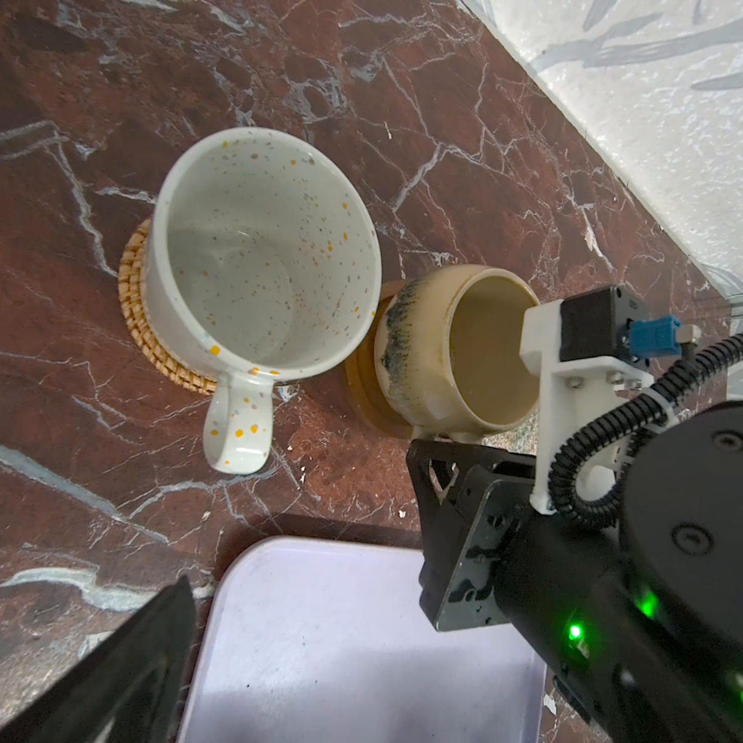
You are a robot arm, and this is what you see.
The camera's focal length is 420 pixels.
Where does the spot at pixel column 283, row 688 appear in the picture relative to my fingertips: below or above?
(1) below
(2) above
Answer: 1
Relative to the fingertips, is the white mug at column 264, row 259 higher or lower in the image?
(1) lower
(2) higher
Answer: 2
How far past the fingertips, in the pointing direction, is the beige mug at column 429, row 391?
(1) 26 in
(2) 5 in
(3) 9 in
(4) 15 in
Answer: 2
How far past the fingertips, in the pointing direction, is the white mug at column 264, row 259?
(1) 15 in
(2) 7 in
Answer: 2
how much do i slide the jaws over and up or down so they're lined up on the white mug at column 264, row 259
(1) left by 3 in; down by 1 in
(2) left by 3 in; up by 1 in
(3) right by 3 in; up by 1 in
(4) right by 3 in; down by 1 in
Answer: 2
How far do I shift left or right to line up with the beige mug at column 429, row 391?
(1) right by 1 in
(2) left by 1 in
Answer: 1
